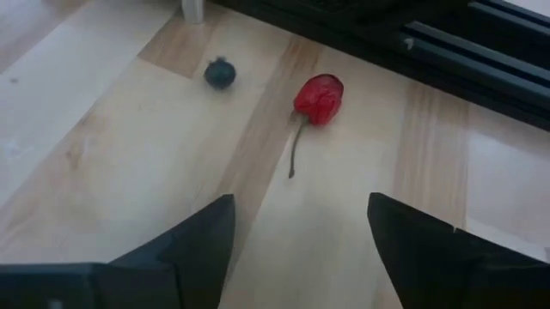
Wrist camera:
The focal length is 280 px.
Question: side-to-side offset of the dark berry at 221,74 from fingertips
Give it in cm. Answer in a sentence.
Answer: I need to move sideways to line up with the dark berry at 221,74, and the move is 3.6 cm to the left.

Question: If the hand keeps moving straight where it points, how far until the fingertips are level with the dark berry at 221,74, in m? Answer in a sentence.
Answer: Moving straight along its axis, the tool tip reaches the level of the dark berry at 221,74 after 0.040 m.

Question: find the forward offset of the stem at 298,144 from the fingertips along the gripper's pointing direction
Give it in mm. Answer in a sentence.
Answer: Moving straight along its axis, the tool tip reaches the level of the stem at 298,144 after 28 mm.

